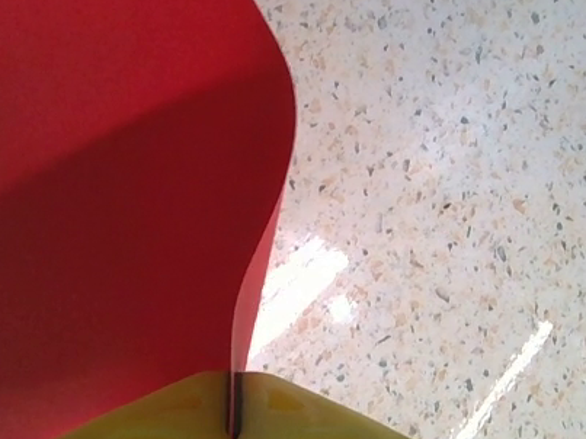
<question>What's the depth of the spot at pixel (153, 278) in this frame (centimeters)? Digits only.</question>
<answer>12.9</answer>
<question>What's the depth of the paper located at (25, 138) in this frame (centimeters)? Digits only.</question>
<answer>11.3</answer>
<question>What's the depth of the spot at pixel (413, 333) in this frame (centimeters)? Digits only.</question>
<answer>16.9</answer>
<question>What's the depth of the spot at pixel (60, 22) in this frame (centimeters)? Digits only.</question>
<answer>11.6</answer>
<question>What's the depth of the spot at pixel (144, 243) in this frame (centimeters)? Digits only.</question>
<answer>12.7</answer>
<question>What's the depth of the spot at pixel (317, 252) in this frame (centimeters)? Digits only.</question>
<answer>15.2</answer>
